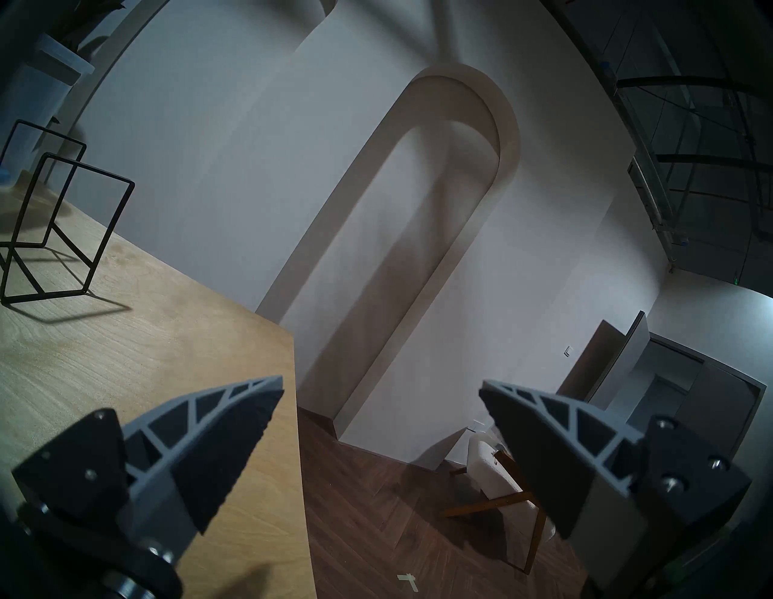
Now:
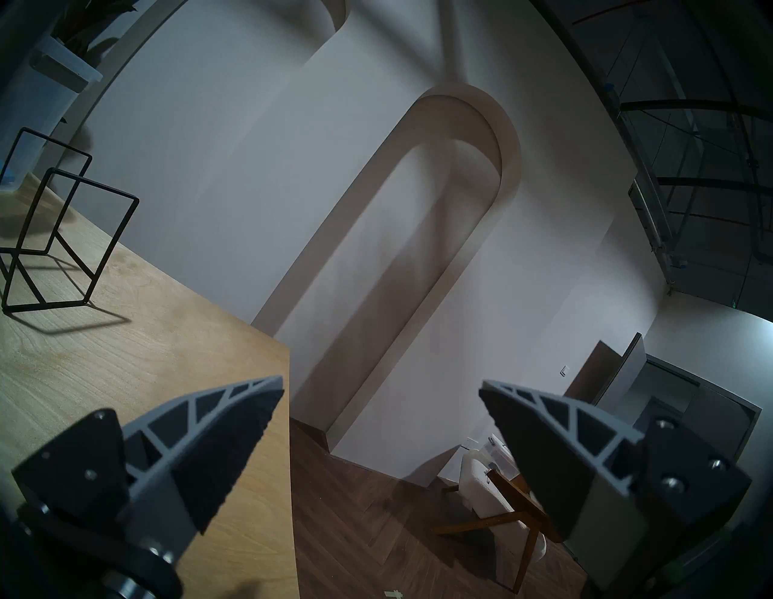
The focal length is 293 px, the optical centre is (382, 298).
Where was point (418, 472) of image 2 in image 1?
[425, 456]
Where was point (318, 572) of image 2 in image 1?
[331, 558]
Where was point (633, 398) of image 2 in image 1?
[638, 376]
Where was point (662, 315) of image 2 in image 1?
[665, 293]
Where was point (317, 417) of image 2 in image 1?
[324, 404]
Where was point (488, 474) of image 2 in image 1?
[495, 455]
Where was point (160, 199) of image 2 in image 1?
[156, 193]
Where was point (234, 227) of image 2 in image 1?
[231, 217]
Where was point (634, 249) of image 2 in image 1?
[635, 227]
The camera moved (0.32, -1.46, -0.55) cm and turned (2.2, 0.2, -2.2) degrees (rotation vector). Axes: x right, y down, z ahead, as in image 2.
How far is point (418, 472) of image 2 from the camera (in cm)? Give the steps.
Match in image 1: (425, 456)
Lens distortion: small
Without the rotation = (425, 456) rotated by (-2.2, -0.2, 2.2) degrees = (418, 472)
Disparity in x = 418 - 418 = 0 px, too small to triangulate
Depth ≈ 193.5 cm
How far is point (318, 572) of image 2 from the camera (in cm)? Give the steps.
Match in image 1: (331, 558)
Lens distortion: too large to triangulate
Depth ≈ 90.6 cm
